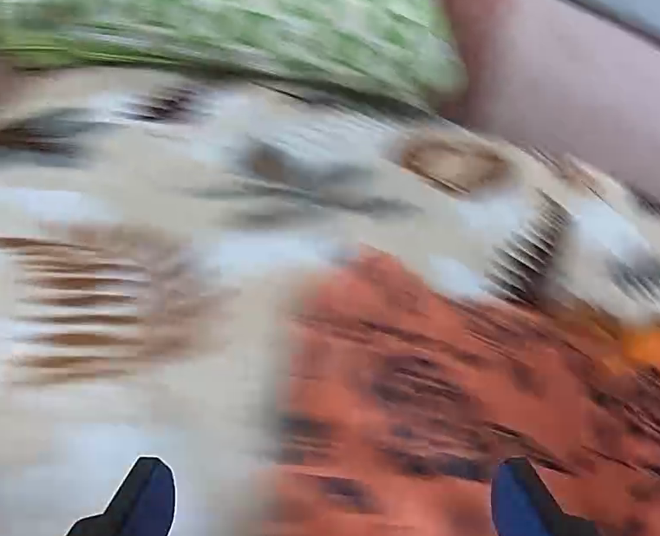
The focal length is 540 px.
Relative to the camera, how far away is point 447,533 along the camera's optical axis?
20.8 centimetres

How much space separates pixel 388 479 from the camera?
22.5cm

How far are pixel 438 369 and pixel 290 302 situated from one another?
0.100m

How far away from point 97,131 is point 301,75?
225mm

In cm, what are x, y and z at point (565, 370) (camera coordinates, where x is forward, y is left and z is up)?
(31.1, -14.9, -6.2)

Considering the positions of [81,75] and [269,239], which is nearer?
[269,239]

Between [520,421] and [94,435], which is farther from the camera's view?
[520,421]

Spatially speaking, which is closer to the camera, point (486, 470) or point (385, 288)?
point (486, 470)

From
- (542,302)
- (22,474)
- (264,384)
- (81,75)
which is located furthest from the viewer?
(81,75)

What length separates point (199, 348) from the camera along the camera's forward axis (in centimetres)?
27.8

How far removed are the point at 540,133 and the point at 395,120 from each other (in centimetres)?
22.9

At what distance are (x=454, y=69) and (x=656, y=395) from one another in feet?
1.630

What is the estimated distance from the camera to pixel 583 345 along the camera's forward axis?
34.1cm

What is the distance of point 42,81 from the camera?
19.56 inches

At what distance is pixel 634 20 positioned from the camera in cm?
68.0

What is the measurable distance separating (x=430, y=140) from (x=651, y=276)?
0.284m

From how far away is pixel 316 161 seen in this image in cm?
47.4

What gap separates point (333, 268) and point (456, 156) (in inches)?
11.10

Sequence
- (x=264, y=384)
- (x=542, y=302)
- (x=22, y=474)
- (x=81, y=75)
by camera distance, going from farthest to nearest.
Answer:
(x=81, y=75)
(x=542, y=302)
(x=264, y=384)
(x=22, y=474)

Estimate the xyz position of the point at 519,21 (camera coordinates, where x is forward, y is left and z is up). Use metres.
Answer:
(0.647, -0.256, 0.345)

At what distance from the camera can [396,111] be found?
0.609m

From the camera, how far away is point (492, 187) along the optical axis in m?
0.533

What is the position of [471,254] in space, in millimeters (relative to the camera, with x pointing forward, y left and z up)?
(426, -115, 12)
